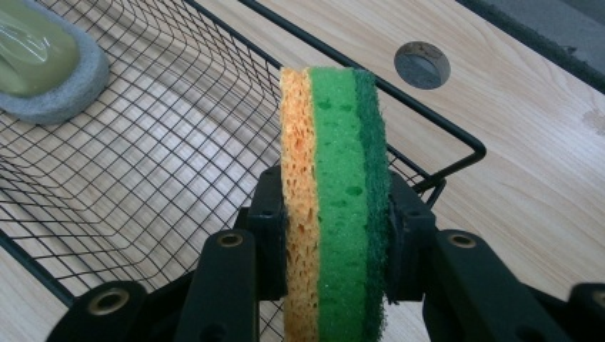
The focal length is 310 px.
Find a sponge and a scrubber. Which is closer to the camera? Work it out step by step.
Sponge: pixel (334, 166), depth: about 7.9 cm
Scrubber: pixel (53, 60), depth: about 20.5 cm
Compare the depths: 7.9 < 20.5
Answer: sponge
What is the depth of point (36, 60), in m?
0.199
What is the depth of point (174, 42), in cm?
25.6
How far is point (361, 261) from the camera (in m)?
0.077
